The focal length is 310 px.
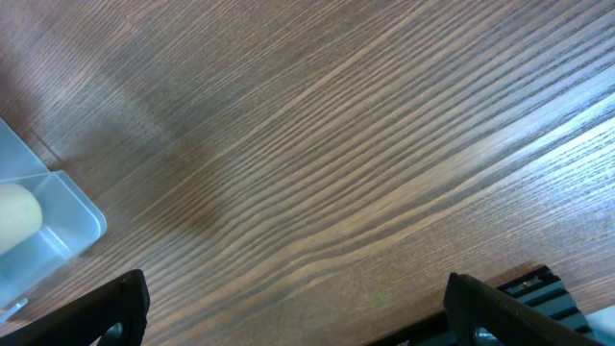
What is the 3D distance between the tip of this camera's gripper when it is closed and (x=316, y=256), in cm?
19.1

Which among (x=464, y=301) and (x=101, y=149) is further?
(x=101, y=149)

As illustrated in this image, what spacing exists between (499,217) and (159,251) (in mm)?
308

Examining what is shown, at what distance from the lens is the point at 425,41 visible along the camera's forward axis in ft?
0.727

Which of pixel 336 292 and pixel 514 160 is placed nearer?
pixel 514 160

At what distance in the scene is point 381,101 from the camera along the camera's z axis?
0.236 m

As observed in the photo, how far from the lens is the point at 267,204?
274mm

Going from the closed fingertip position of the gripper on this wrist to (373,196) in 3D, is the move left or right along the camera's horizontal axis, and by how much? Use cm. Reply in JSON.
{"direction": "right", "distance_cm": 5.7}

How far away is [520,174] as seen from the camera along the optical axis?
0.774 feet

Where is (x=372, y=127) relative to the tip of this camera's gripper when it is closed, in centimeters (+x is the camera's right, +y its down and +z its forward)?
(5.3, -7.0, 14.8)

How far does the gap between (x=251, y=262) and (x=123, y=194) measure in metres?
0.138

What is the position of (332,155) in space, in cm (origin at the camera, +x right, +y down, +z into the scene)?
(2.2, -1.4, 25.4)

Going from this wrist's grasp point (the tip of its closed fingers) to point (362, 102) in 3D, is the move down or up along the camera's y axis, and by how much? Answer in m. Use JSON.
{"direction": "up", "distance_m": 0.088}

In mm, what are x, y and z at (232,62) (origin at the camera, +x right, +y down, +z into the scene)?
(-57, -86, 246)

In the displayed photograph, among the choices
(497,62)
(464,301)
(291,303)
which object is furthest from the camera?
(291,303)

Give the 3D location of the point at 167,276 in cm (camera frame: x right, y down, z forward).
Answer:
(-13.9, 10.6, 31.4)

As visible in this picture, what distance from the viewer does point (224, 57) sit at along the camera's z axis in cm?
24.6

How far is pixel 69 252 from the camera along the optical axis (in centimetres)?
32.1

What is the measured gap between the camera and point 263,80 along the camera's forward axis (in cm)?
24.6

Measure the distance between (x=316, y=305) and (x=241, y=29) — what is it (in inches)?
9.85

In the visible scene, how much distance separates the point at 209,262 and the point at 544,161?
29.6cm

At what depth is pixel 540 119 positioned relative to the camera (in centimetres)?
22.4

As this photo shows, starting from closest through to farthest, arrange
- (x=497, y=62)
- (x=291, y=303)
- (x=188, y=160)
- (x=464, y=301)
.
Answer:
(x=464, y=301) → (x=497, y=62) → (x=188, y=160) → (x=291, y=303)

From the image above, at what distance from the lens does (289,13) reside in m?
0.230

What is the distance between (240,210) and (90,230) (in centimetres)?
16.0

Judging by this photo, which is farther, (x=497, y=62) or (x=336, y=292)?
(x=336, y=292)

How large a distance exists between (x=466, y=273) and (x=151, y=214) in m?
0.290
